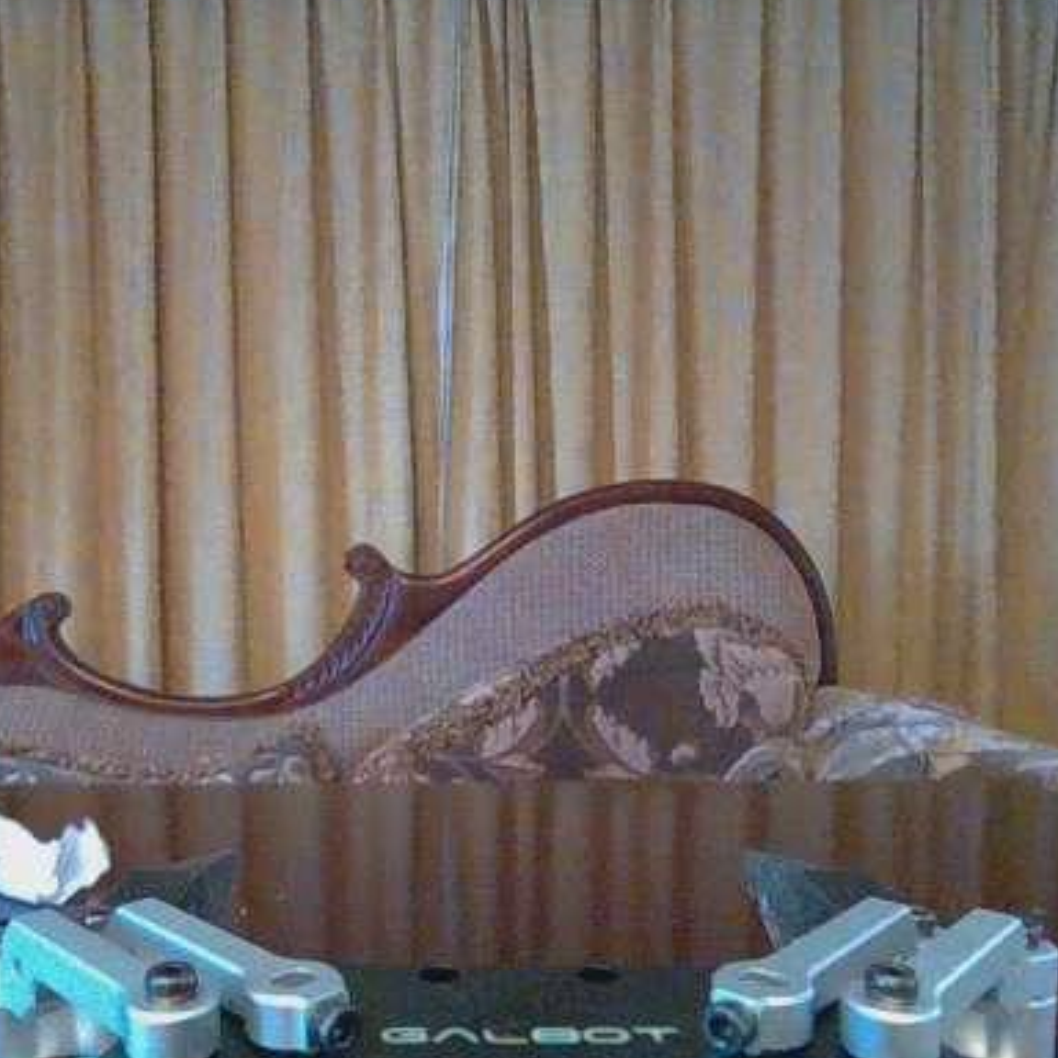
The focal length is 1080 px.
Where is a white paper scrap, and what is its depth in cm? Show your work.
Location: (6, 863)
Opposite edges: (12, 897), (20, 823)
Size in the image = √((20 - 12)² + (897 - 823)²) = 74 px
Actual size ≈ 3.2 cm
Distance = focal length · actual size / size in the image = 1080 · 3.2 / 74 = 46.7 cm
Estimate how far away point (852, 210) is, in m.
2.380
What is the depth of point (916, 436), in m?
2.423
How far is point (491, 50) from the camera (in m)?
2.350
